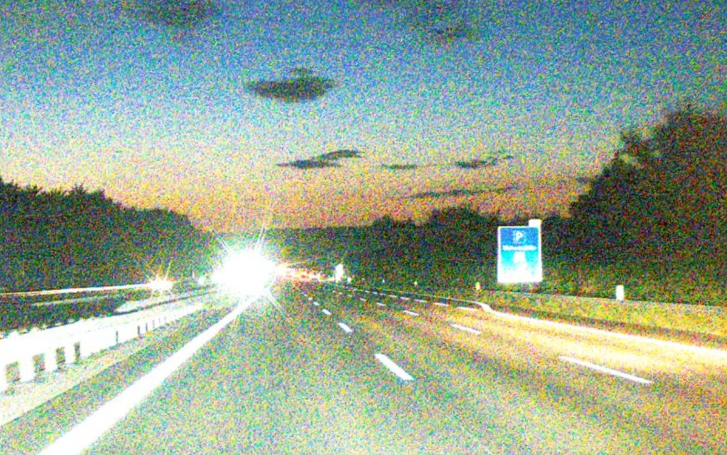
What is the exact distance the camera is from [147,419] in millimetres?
14404

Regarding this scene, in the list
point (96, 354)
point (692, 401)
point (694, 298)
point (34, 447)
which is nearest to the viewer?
point (34, 447)

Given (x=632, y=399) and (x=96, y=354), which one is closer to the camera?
(x=632, y=399)

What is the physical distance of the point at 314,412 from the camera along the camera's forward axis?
15315 millimetres

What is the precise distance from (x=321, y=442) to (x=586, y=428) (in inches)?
122

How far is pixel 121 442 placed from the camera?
1242 centimetres

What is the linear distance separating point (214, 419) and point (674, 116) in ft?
146

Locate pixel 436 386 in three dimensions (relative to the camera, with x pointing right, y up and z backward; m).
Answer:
(1.03, -2.15, -19.16)

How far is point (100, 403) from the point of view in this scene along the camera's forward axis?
16.1 m

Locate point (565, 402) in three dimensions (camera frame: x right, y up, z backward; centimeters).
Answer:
(251, -209, -1684)

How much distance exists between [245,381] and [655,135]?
128 feet

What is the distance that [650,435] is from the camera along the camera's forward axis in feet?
44.4

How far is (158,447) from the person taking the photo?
12160 millimetres

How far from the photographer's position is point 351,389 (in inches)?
733

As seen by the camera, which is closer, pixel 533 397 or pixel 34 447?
pixel 34 447

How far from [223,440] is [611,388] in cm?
808

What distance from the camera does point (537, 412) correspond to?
51.4 feet

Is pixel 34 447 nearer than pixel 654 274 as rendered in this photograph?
Yes

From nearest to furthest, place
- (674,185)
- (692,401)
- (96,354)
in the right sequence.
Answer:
1. (692,401)
2. (96,354)
3. (674,185)

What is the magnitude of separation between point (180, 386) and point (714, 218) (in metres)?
34.7

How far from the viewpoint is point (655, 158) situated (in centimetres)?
5572

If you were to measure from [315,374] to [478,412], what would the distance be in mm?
6053

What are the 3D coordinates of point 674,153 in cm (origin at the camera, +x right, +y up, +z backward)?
(1254, 283, -5501)
